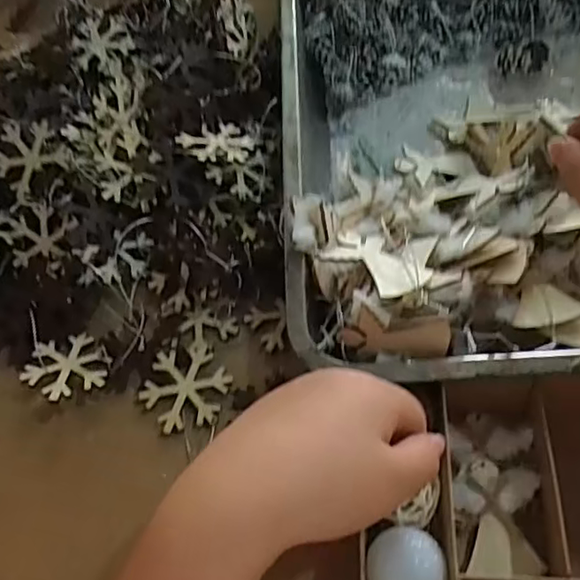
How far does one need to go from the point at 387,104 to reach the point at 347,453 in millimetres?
342

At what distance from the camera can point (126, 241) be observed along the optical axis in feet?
1.373

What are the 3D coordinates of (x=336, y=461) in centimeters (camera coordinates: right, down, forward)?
(1.9, 6.9, 23.8)

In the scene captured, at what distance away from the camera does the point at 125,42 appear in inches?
18.86

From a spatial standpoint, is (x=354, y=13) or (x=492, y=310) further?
(x=354, y=13)

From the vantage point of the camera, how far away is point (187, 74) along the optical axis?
1.490 feet

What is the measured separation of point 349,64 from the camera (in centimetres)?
48.2

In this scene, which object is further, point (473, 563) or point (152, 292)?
point (152, 292)

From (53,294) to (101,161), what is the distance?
9.8cm

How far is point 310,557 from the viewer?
1.032 feet

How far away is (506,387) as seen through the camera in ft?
1.142

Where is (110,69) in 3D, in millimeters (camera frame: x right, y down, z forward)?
(-141, -173, 464)

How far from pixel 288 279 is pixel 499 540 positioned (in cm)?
18.2

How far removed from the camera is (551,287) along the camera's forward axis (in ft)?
1.165

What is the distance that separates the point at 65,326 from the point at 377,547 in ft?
0.801

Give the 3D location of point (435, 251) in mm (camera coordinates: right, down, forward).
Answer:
(88, -23, 360)

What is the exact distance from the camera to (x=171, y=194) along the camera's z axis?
1.371 feet

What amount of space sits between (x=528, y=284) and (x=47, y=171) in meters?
0.330

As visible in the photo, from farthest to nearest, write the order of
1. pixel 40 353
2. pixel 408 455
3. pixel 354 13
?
pixel 354 13, pixel 40 353, pixel 408 455

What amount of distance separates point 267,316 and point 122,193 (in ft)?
0.438

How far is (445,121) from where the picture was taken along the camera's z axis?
47.3 cm

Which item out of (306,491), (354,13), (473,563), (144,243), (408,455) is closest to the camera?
(306,491)

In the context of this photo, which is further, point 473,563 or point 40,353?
point 40,353
